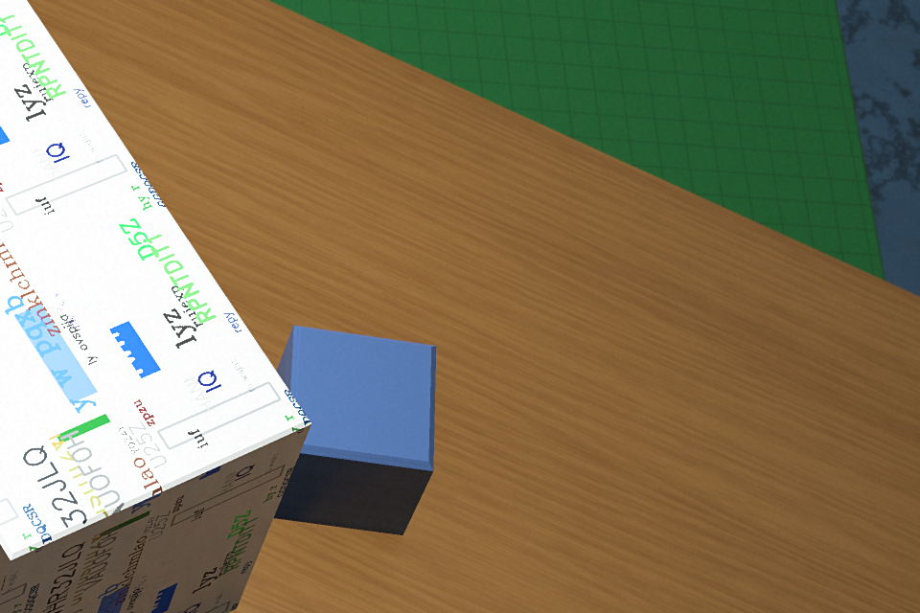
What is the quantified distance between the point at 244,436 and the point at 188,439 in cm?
1.1

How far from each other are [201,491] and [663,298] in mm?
167

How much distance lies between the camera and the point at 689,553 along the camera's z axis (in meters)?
0.74

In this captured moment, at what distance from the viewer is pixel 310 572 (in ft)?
2.34

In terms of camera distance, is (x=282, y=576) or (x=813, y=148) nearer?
(x=282, y=576)

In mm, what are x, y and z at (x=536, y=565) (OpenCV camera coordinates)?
(16, 55, 728)

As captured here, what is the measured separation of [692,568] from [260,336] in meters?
0.10

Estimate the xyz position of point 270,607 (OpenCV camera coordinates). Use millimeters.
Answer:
(-39, 62, 708)

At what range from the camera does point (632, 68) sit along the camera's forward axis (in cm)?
161.6

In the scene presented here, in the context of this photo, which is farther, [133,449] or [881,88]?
[881,88]

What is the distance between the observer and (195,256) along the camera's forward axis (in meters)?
0.66

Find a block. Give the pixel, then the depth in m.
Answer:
[359, 429], 0.700 m

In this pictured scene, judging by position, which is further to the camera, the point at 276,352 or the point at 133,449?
the point at 276,352

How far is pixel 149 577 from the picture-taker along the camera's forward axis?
25.99 inches

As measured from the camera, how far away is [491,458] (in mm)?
740

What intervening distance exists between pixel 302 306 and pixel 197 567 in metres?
0.09

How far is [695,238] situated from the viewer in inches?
30.88

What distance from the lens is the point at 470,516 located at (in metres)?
0.73
